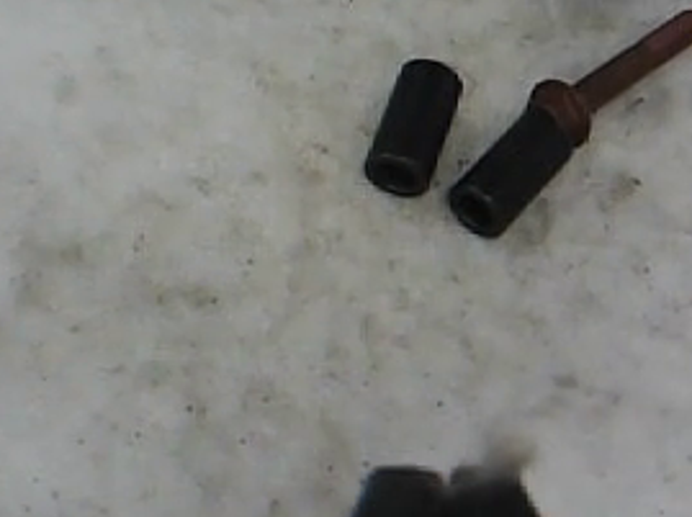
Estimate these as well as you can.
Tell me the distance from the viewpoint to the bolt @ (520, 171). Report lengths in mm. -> 328
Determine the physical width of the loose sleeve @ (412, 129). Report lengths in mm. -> 18
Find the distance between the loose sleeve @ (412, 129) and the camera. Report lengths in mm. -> 324
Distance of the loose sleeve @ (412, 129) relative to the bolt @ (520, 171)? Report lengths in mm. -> 30
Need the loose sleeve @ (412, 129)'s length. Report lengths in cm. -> 3.7
